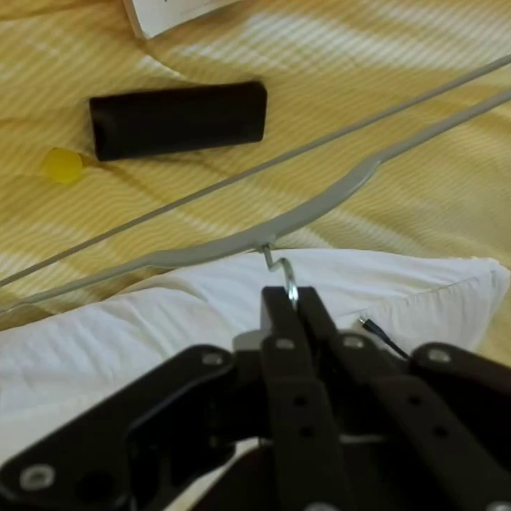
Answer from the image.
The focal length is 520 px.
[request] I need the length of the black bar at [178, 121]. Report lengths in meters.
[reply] 0.156 m
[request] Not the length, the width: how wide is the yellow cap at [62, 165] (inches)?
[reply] 1.3 in
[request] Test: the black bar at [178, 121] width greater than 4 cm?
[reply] yep
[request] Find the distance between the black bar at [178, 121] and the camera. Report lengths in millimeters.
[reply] 455 mm
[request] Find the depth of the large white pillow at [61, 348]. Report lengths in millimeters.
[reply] 454 mm
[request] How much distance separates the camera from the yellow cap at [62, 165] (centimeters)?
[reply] 46.1 cm
